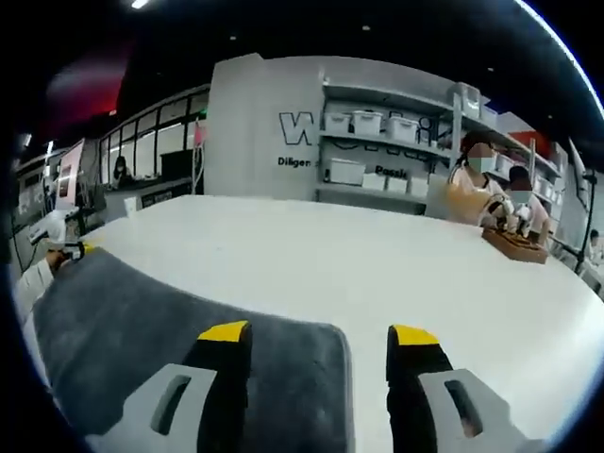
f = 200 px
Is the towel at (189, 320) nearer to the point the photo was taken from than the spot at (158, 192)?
yes
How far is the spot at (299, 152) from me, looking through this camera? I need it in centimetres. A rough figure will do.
249 cm
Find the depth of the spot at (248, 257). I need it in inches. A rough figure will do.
16 in
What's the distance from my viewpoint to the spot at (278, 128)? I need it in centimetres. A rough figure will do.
240 cm
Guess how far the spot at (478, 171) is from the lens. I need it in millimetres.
889 mm
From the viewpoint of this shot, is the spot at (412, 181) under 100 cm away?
no
